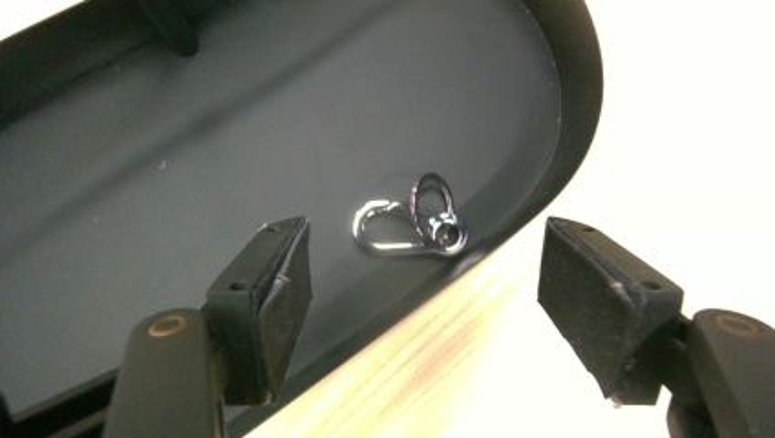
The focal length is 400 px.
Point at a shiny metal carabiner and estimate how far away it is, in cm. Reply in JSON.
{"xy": [443, 230], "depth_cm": 17.5}
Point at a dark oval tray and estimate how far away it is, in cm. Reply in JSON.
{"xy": [335, 97], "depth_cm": 17.7}
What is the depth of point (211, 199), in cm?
16.5
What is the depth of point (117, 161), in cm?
16.2
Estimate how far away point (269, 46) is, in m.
0.176
